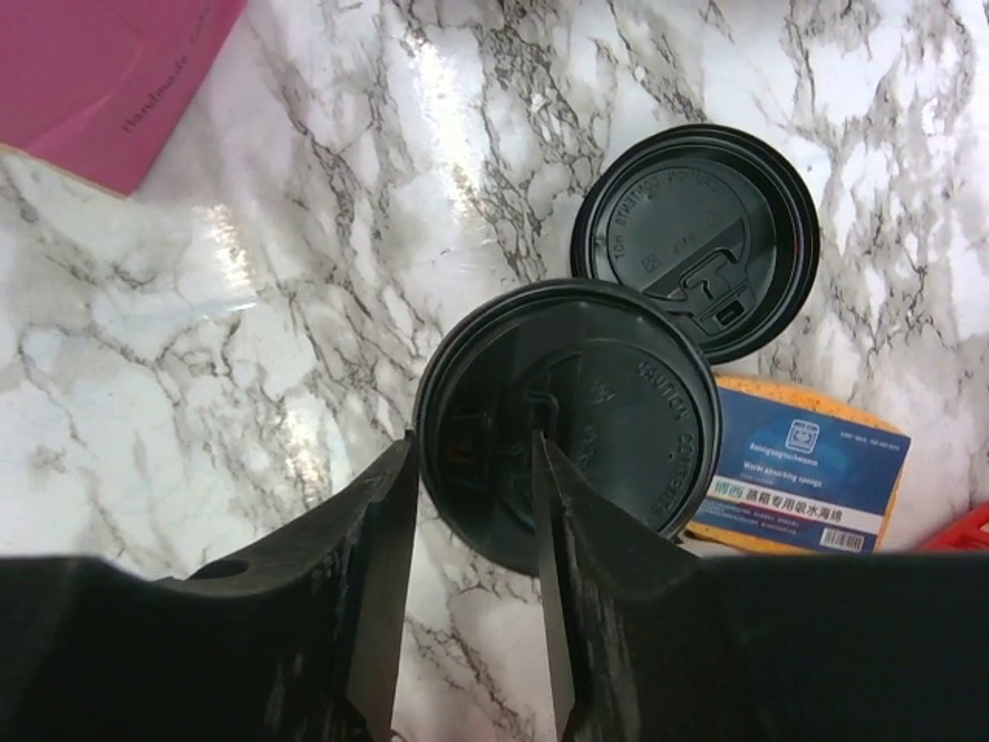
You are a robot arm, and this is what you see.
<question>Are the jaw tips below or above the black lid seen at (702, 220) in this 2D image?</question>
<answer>below</answer>
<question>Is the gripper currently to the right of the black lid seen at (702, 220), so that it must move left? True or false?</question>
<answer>false</answer>
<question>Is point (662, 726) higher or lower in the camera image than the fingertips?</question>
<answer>lower</answer>
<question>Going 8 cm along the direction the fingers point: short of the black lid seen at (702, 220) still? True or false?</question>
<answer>true</answer>
